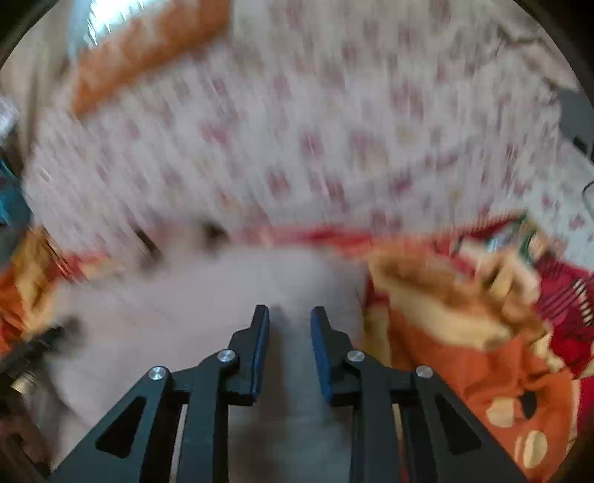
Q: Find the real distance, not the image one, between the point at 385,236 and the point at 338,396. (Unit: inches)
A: 9.7 in
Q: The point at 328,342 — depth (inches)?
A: 3.6 in
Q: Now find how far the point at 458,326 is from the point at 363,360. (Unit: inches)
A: 5.2 in
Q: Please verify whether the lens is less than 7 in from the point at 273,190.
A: No
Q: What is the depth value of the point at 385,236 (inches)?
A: 10.8 in
